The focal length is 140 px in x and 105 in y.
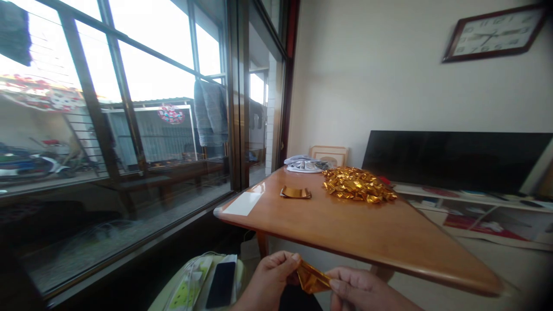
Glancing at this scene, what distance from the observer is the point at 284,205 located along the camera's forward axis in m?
0.614

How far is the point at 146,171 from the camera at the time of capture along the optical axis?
1.693 m

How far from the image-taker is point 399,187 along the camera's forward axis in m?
1.491

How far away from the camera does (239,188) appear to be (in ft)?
3.763

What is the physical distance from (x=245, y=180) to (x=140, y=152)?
1.544 meters

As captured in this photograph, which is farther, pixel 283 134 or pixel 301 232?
pixel 283 134

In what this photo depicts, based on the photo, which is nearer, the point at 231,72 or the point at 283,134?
the point at 231,72

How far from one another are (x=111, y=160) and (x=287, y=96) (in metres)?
2.126

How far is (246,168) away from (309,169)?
0.546 m

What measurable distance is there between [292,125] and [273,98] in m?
0.486

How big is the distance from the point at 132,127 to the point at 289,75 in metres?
1.898

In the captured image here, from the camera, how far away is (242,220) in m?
0.499

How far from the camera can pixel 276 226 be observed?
0.467 meters

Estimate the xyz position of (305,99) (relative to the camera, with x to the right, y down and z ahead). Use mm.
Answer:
(377, -1094, 1883)

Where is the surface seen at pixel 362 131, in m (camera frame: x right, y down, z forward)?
(0.985, -0.429, 1.613)

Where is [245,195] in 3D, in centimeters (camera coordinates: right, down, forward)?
(-26.8, 39.7, 113.5)

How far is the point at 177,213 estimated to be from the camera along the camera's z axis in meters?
1.687

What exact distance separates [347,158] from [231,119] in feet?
5.195

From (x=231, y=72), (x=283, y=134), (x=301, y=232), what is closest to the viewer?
(x=301, y=232)

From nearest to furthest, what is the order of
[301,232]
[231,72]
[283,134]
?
[301,232] → [231,72] → [283,134]

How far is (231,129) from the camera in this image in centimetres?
97.6

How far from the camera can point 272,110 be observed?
1.749 m
